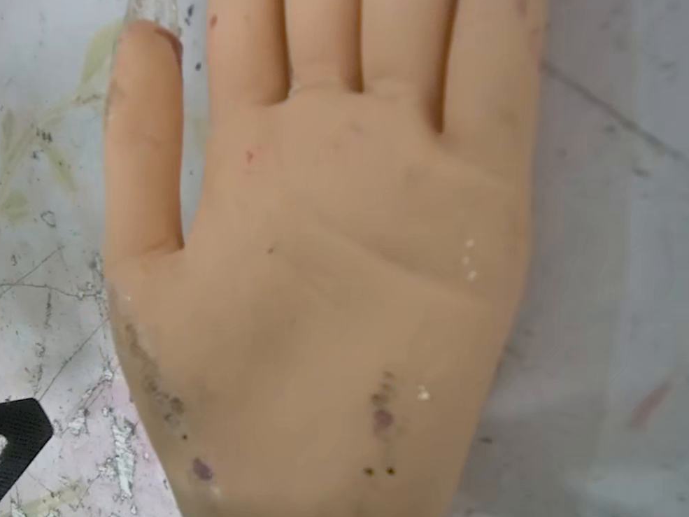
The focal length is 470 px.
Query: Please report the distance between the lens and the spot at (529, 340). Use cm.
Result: 10.6cm.
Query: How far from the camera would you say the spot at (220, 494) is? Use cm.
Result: Roughly 8.4cm from the viewpoint.
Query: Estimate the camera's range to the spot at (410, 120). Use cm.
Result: I'd say 8.7cm.
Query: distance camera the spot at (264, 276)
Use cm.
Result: About 9.0cm.
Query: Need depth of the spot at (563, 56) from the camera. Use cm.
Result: That's 9.9cm.
